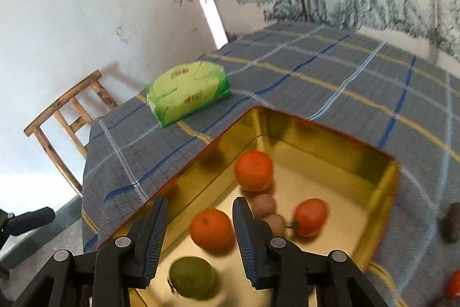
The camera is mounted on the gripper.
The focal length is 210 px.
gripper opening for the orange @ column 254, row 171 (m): 0.038
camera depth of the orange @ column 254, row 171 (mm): 194
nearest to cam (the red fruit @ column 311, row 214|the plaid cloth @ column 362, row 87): red fruit
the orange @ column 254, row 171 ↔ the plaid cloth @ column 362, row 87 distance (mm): 263
